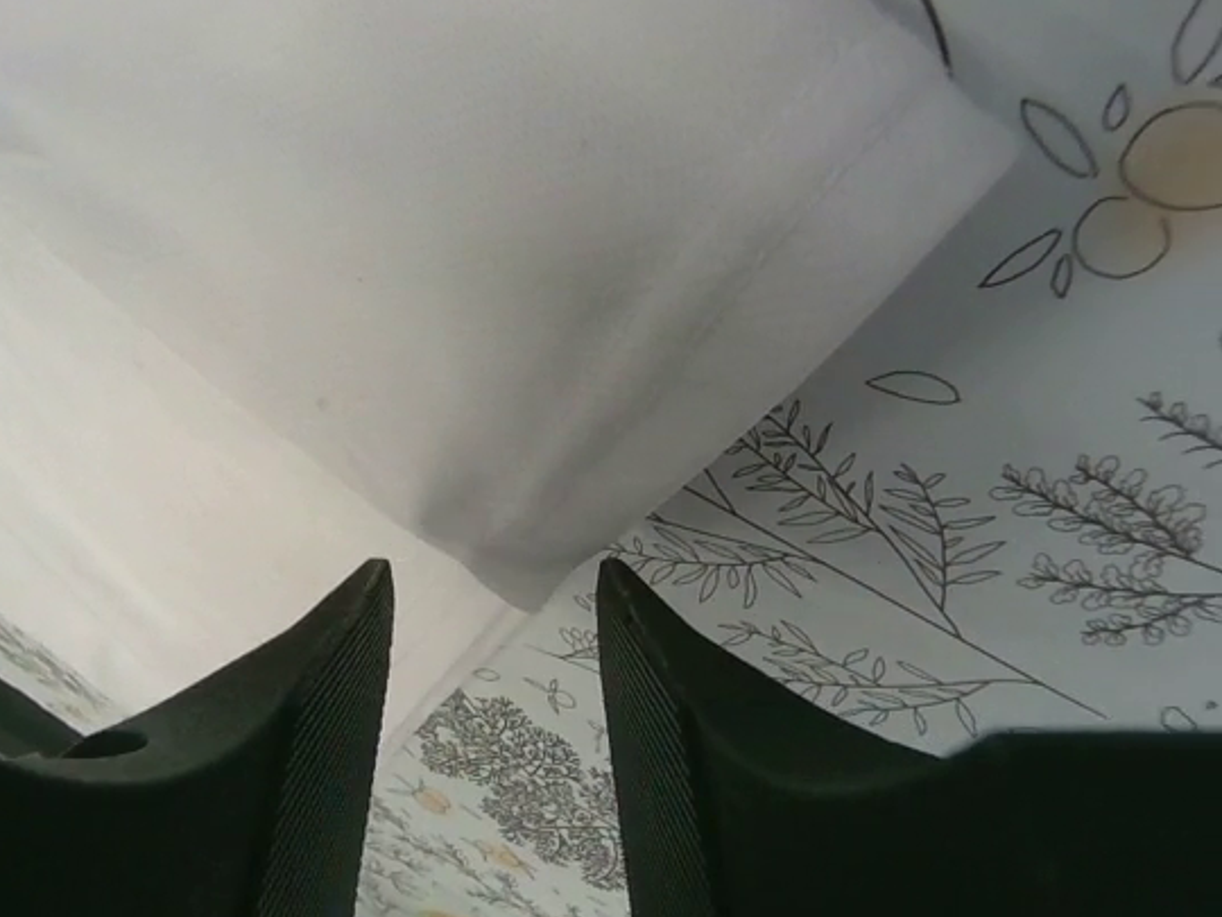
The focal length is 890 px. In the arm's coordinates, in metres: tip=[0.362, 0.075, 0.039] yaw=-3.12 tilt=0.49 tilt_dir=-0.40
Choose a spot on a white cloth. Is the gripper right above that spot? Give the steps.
White cloth: pixel (236, 254)
Where the gripper would land: (542, 503)
Gap right in the image ≈ -0.062 m
Gap up in the image ≈ 0.036 m
Image right, in the arm's axes = (cos(yaw), sin(yaw)) = (cos(-3.12), sin(-3.12)) = (-1.000, -0.022)
Image up, in the arm's axes = (-sin(yaw), cos(yaw)) = (0.022, -1.000)
Move = gap right * image right + gap up * image up = -0.062 * (-1.000, -0.022) + 0.036 * (0.022, -1.000) = (0.063, -0.035) m
New position = tip + move = (0.362, 0.075) + (0.063, -0.035) = (0.425, 0.040) m
Distance to move = sqrt(0.063^2 + (-0.035)^2) = 0.072 m
Lined up (within 0.02 m)? 0.072 >= 0.02, so no
